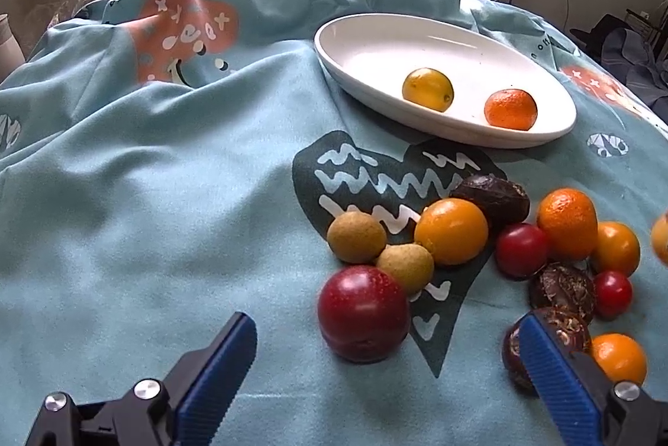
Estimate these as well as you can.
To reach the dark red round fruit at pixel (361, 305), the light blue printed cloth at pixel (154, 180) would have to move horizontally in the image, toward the right.
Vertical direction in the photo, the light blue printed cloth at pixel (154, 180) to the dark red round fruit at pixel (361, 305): down.
